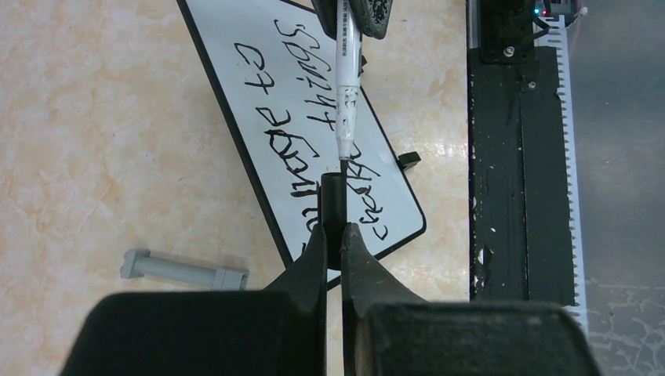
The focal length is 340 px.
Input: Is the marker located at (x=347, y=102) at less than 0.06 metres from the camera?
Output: No.
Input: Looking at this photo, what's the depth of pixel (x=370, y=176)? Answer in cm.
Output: 34.7
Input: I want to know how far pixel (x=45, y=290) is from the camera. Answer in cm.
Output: 40.3
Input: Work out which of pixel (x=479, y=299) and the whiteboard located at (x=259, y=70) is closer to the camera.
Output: whiteboard located at (x=259, y=70)
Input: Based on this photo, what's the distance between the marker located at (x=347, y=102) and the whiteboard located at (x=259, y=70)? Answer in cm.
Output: 18.9
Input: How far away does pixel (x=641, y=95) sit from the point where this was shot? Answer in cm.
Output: 43.7
